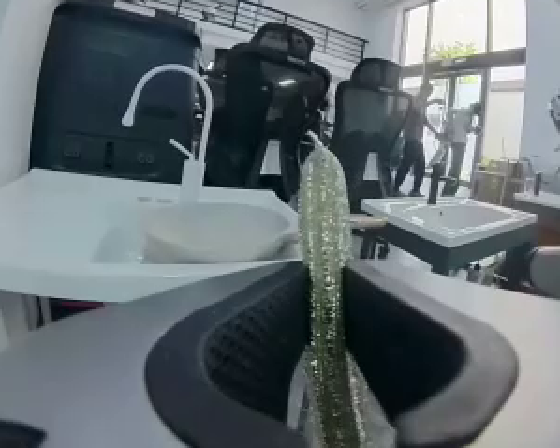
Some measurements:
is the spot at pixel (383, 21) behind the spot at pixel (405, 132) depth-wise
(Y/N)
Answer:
Y
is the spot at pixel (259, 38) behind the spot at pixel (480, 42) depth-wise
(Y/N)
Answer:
N
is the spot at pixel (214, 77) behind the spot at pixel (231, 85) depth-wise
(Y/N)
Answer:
Y
